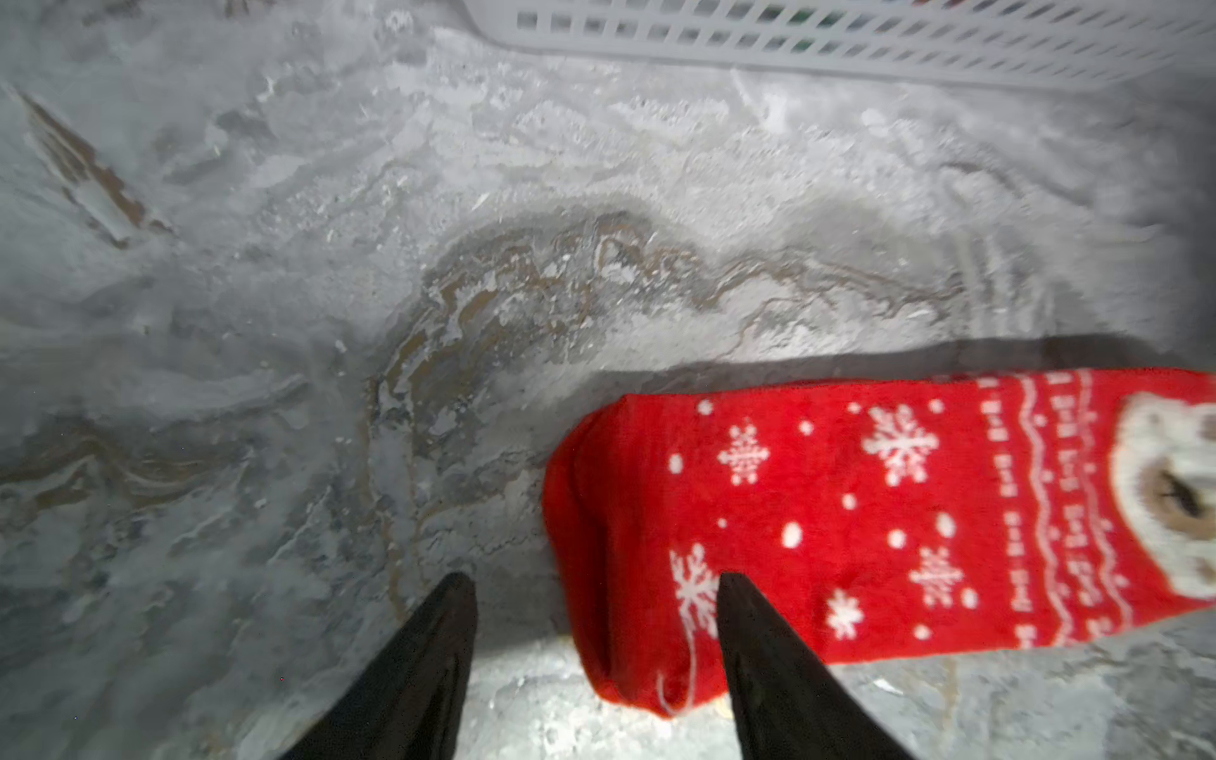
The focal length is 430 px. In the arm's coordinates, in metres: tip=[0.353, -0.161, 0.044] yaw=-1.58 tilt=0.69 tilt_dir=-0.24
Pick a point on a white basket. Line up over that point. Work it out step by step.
White basket: at (1032, 43)
Where the gripper would land: (581, 568)
Offset right in the picture ≈ 0.159 m
Offset up in the picture ≈ 0.166 m
Picture right, in the arm's axes = (cos(yaw), sin(yaw)) = (cos(-1.58), sin(-1.58)) = (-0.009, -1.000)
Picture up, in the arm's axes = (-sin(yaw), cos(yaw)) = (1.000, -0.009)
Move = offset right × picture right + offset up × picture up = 0.159 × (-0.009, -1.000) + 0.166 × (1.000, -0.009) = (0.165, -0.160) m
Target = tip + move = (0.353, -0.161) + (0.165, -0.160) = (0.518, -0.321) m
Distance to move = √(0.165² + (-0.160)²) = 0.230 m
Lined up before the move (within 0.02 m)? 0.230 ≥ 0.02, so no
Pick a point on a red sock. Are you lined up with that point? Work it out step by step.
Red sock: at (990, 513)
Where the gripper would land: (581, 568)
Offset right in the picture ≈ 0.132 m
Offset up in the picture ≈ 0.013 m
Picture right, in the arm's axes = (cos(yaw), sin(yaw)) = (cos(-1.58), sin(-1.58)) = (-0.009, -1.000)
Picture up, in the arm's axes = (-sin(yaw), cos(yaw)) = (1.000, -0.009)
Move = offset right × picture right + offset up × picture up = 0.132 × (-0.009, -1.000) + 0.013 × (1.000, -0.009) = (0.012, -0.132) m
Target = tip + move = (0.353, -0.161) + (0.012, -0.132) = (0.365, -0.293) m
Distance to move = √(0.012² + (-0.132)²) = 0.133 m
Lined up (within 0.02 m)? 0.133 ≥ 0.02, so no
